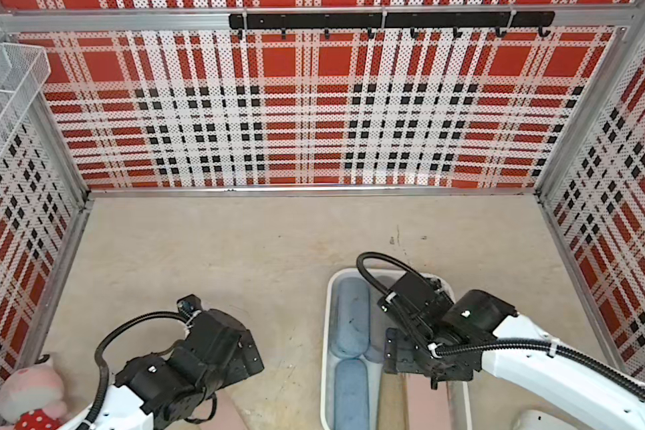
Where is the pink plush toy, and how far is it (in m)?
(24, 391), 0.835 m
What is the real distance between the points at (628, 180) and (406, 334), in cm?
65.9
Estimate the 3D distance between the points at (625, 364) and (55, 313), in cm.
116.9
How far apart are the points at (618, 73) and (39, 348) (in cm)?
128.3
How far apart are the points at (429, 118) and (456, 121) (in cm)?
6.4
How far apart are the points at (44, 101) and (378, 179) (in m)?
0.806
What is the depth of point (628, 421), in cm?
43.9
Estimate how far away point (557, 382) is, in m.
0.484
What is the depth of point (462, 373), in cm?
70.4
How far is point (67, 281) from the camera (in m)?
1.077
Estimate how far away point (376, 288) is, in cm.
64.2
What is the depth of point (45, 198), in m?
1.125
